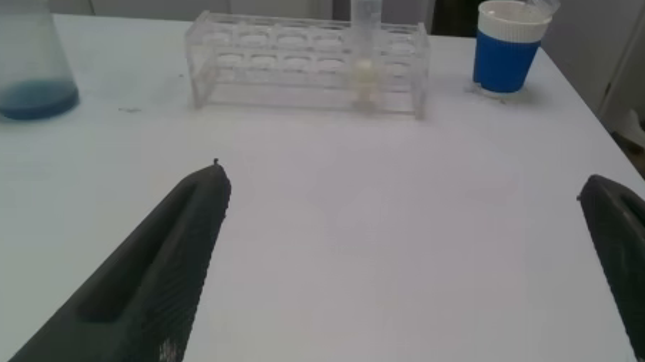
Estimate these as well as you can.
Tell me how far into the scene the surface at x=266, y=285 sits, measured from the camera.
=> around 0.310 m
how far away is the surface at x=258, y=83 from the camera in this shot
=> around 0.495 m
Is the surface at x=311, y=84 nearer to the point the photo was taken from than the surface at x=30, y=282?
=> no
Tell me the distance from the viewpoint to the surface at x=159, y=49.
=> around 0.614 m
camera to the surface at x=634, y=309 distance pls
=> around 0.088 m
